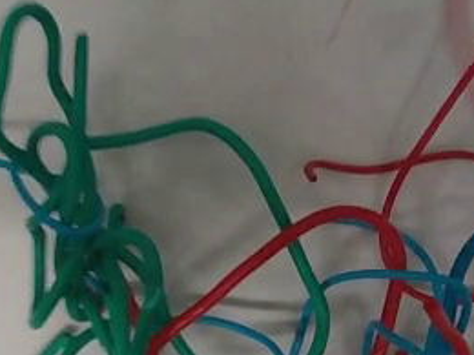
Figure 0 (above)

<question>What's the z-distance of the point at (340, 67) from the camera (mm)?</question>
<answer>170mm</answer>
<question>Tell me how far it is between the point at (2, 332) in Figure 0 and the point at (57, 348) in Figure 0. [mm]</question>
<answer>14mm</answer>
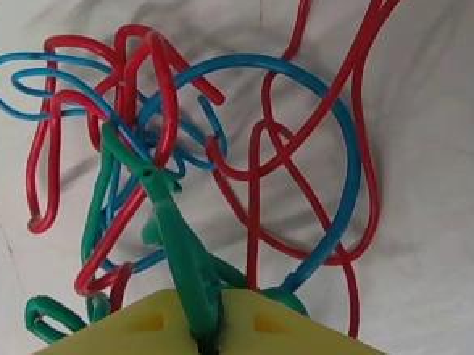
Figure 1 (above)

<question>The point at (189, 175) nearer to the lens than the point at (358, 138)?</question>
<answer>Nope</answer>
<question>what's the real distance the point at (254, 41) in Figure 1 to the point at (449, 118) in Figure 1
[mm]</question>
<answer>46mm</answer>
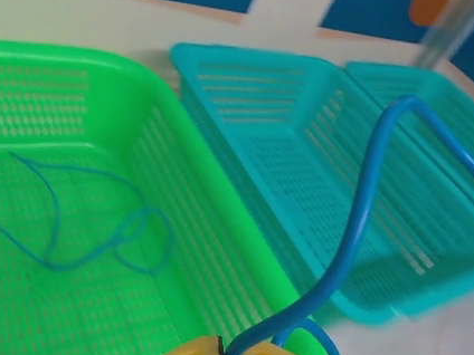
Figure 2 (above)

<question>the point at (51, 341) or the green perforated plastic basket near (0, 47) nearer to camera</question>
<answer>The point at (51, 341)</answer>
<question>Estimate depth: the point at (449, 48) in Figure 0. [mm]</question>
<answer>170mm</answer>
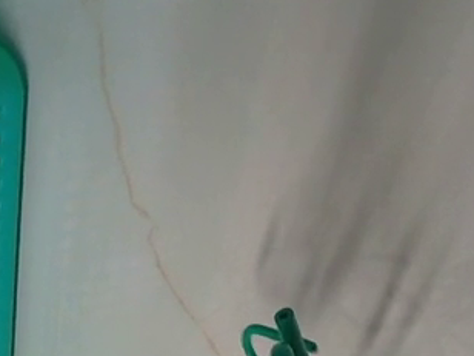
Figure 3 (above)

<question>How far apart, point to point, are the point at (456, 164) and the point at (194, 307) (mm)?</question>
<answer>116mm</answer>
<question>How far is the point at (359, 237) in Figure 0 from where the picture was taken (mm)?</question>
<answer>171mm</answer>
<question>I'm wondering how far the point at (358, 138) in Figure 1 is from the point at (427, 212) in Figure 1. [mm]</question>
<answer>20mm</answer>
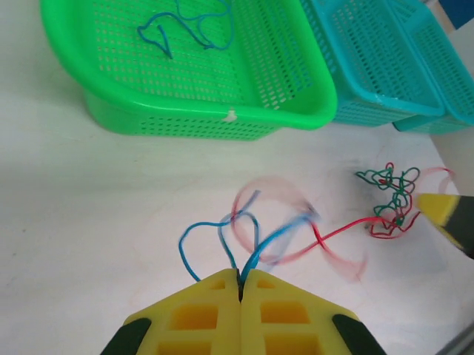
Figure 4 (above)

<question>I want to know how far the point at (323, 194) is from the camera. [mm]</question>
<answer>386mm</answer>
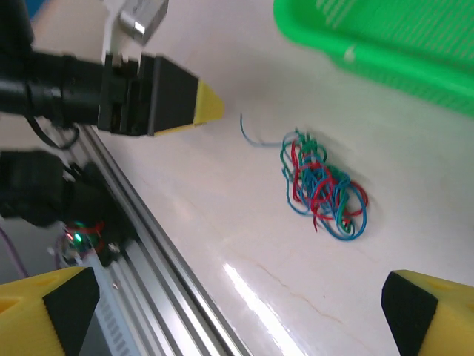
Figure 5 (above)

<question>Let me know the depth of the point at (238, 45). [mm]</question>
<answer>423mm</answer>
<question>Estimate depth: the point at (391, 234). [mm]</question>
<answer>254mm</answer>
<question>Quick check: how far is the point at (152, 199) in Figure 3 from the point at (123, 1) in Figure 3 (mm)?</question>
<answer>68mm</answer>
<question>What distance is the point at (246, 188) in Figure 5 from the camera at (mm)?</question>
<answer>343mm</answer>
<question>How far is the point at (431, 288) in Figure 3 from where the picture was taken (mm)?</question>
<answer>166mm</answer>
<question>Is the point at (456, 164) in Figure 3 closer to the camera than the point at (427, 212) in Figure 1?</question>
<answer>Nope</answer>
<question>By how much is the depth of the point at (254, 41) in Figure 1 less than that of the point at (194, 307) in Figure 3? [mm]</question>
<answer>85mm</answer>
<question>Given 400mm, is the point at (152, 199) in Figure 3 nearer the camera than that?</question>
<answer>Yep</answer>
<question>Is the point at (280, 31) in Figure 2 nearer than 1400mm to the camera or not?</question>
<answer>Yep</answer>
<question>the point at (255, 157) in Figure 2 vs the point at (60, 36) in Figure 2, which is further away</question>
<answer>The point at (255, 157) in Figure 2</answer>
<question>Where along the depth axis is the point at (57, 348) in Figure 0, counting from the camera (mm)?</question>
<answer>169mm</answer>
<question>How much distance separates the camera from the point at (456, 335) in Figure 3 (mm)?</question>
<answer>164mm</answer>
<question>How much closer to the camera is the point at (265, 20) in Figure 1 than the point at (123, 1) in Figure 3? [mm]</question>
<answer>72mm</answer>
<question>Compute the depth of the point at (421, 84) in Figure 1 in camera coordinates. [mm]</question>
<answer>126mm</answer>
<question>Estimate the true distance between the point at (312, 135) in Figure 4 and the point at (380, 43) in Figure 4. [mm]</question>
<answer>265mm</answer>
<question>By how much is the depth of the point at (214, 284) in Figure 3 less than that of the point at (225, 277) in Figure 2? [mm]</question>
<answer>114mm</answer>
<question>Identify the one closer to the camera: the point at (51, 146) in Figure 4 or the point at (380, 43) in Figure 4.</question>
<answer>The point at (51, 146) in Figure 4</answer>
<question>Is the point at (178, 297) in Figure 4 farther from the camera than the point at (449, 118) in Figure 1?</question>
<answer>Nope</answer>
